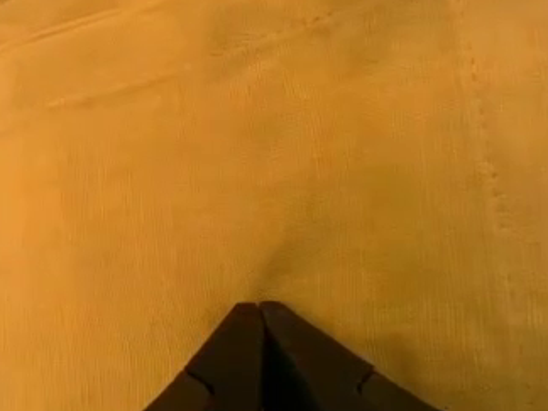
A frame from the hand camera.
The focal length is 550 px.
Estimate how far the spot at 175,159 lies from the spot at 432,141 in the physical scene. [m]
0.046 meters.
Need depth of the spot at 175,159 from the camera. [m]
0.104 meters.
Tell me the distance from the camera to the spot at 504,335. [m]
0.089 meters.
What distance separates the spot at 432,141 from the camera (m)?
0.096 meters.
How far is the spot at 481,401 from me, looking through this camera (m)?
0.090 meters.
How far away from the viewer does the spot at 528,364 sit (m)?
0.088 meters.
What is the depth value of the spot at 530,406 (m)?
0.088 meters.
